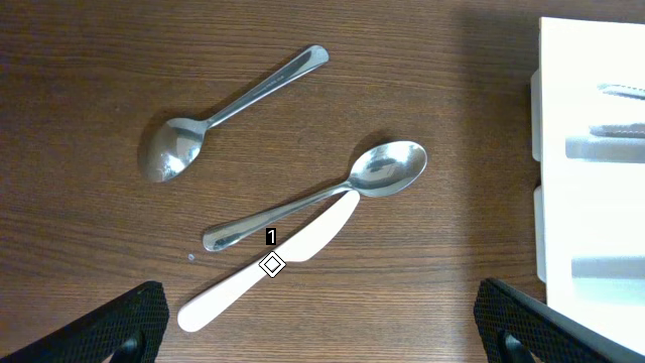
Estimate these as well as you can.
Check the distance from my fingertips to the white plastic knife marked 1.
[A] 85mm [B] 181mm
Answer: [B] 181mm
